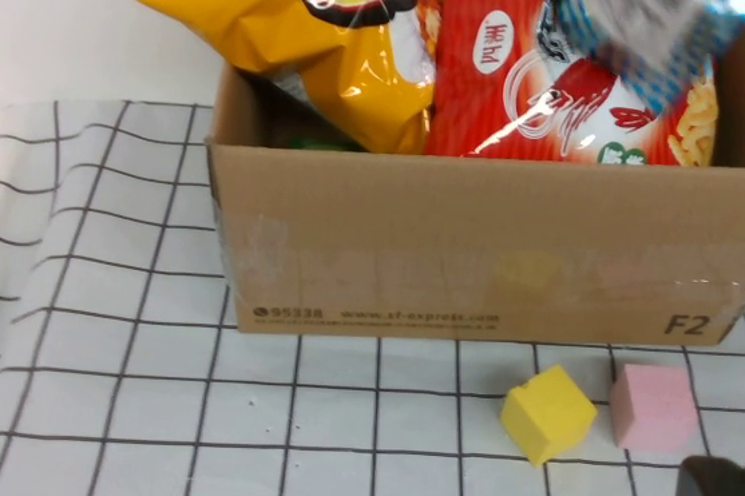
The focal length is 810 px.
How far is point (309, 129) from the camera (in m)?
0.534
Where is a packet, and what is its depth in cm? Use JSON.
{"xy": [345, 44], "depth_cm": 41.8}
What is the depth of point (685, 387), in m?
0.456
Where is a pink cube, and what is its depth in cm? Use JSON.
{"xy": [656, 416], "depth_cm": 44.2}
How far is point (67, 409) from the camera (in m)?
0.449
